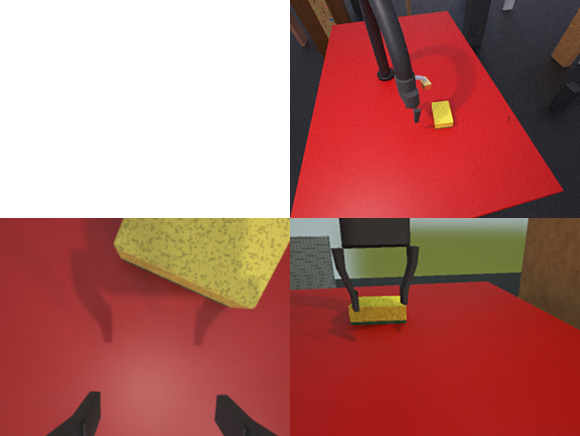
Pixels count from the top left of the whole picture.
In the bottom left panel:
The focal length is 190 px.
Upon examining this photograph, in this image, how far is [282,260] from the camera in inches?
6.62

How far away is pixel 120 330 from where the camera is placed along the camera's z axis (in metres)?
0.18

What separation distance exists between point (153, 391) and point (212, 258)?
130mm

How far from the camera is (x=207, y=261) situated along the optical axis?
0.13 metres

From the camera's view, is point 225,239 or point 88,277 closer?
point 225,239

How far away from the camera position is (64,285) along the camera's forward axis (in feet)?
0.56

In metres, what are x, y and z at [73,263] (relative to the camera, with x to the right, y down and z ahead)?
(-0.065, -0.057, 0.167)

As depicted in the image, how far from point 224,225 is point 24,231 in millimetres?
165

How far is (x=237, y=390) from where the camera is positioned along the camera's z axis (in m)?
0.18

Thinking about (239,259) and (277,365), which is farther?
(277,365)

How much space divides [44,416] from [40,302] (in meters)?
0.12

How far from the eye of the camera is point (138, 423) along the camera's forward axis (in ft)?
0.62

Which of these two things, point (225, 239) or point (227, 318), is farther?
point (227, 318)

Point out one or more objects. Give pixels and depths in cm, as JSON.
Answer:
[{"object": "sponge", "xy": [209, 248], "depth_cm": 12.9}]

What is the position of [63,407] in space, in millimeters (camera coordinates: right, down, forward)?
(-83, 82, 186)

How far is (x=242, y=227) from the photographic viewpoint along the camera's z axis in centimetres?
12.7

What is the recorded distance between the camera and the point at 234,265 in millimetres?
130

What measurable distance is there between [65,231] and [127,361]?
0.13 m
